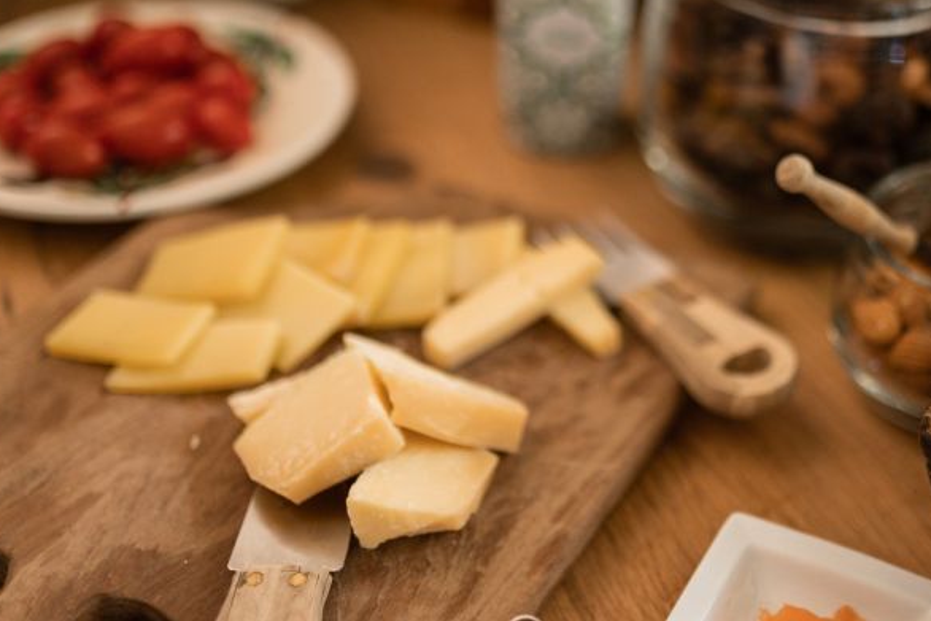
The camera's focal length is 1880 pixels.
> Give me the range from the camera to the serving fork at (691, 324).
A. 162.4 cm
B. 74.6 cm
B.
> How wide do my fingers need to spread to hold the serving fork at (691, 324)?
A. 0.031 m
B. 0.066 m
A.
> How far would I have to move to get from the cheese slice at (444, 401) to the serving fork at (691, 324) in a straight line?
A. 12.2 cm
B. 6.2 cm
A.
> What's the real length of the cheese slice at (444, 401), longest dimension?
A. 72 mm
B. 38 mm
A.
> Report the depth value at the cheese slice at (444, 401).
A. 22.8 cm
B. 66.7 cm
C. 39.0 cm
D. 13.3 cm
B.
